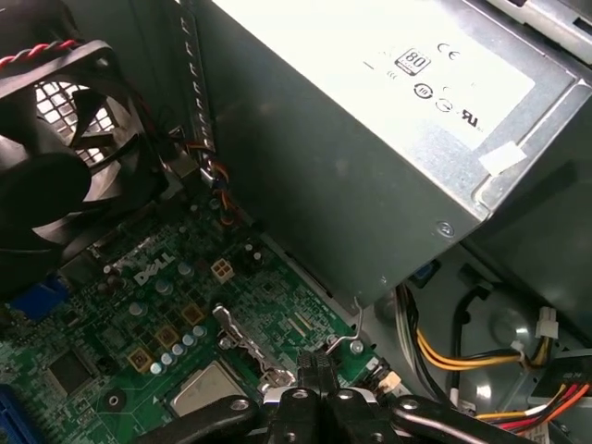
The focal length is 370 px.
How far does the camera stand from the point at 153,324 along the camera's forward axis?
8.48 inches

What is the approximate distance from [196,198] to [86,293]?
3.51 inches

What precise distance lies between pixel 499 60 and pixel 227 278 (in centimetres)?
17.8

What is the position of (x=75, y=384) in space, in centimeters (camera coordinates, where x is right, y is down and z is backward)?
(-12.1, 8.6, -19.8)

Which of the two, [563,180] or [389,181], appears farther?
[563,180]

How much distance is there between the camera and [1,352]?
20.1 cm

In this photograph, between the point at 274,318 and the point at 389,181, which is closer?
the point at 389,181

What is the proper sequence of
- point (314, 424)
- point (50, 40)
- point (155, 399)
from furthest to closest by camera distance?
point (155, 399)
point (50, 40)
point (314, 424)

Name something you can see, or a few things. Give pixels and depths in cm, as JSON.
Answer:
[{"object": "black fan", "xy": [56, 139], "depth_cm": 13.8}, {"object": "grey power supply", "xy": [369, 139], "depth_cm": 11.5}]

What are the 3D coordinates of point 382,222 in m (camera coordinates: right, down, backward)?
(0.033, -0.002, -0.141)

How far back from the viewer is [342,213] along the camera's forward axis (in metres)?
0.160

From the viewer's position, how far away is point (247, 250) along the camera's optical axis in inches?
9.02

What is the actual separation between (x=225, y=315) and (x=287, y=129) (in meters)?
0.122

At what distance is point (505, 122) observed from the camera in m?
0.118

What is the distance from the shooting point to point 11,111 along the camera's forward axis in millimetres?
117

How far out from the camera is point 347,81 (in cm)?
11.9

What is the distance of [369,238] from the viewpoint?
15.7cm

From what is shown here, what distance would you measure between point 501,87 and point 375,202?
0.058 m
